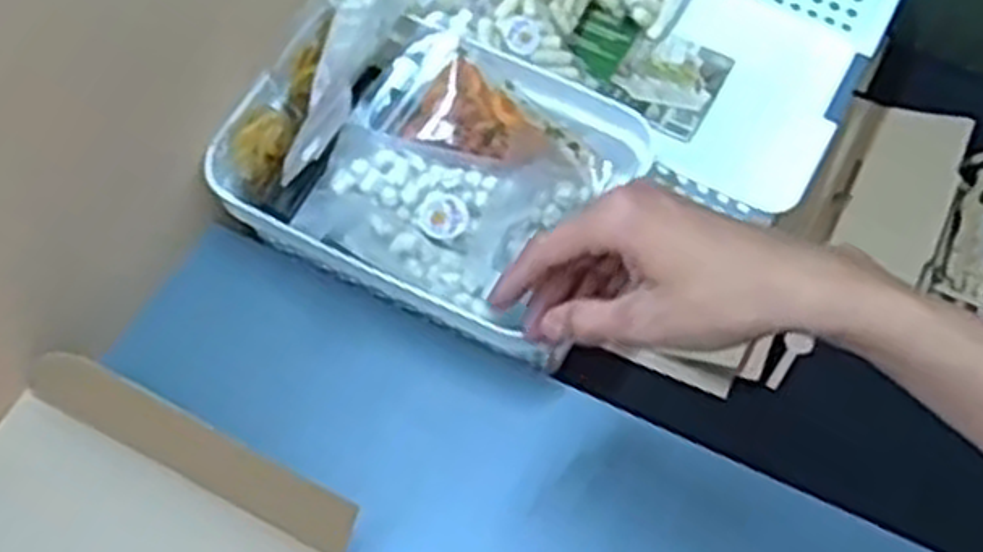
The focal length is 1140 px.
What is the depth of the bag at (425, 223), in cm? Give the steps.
Opposite edges: (299, 209), (522, 321)
True size ~ 15.4 cm
Size in the image = sqrt((522 - 299)**2 + (321 - 209)**2) = 250 px
Distance = focal length * true size / size in the image = 1140 * 15.4 / 250 = 70.2 cm
